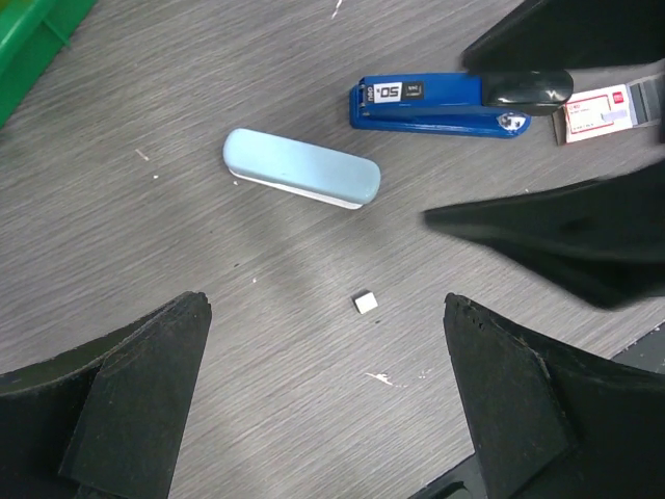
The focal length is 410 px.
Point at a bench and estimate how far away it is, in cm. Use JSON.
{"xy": [156, 239], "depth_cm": 28.9}
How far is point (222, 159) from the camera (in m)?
0.297
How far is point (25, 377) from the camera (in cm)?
7.4
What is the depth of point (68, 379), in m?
0.072
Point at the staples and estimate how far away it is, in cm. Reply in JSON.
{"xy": [365, 303], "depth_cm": 31.2}
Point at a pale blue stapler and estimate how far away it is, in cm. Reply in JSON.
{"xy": [301, 168], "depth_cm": 26.1}
